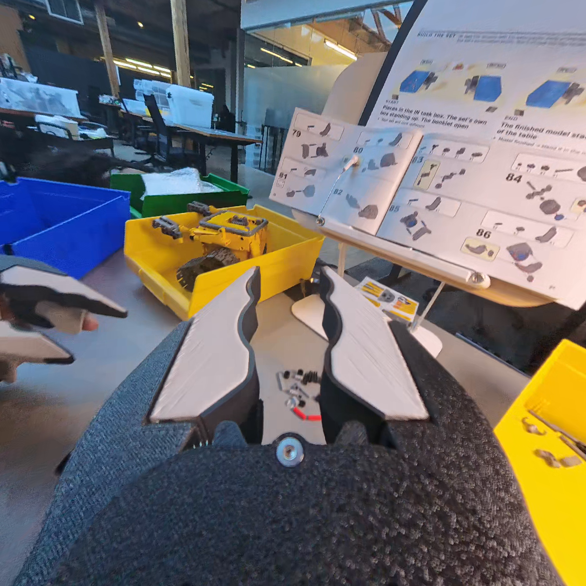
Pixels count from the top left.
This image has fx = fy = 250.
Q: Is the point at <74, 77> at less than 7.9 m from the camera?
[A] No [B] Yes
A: B
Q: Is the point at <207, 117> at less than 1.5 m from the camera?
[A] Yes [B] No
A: B
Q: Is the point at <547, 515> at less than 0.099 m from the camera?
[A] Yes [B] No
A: B
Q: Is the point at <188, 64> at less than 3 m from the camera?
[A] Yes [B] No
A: B
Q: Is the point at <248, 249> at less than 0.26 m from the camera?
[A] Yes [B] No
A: B
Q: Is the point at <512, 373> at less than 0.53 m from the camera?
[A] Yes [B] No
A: A
